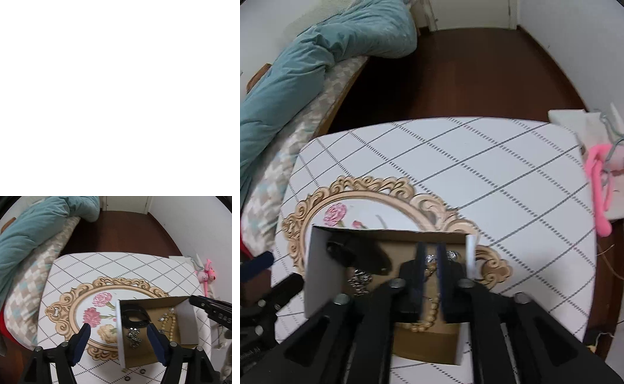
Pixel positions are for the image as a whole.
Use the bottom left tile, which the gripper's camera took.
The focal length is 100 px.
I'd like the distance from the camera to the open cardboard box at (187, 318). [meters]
0.186
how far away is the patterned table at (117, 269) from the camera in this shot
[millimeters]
284
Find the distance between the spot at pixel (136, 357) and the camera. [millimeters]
172
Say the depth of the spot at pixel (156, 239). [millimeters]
1133
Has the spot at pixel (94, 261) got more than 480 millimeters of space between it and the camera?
nope
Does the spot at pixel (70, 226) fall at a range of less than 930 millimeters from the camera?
yep
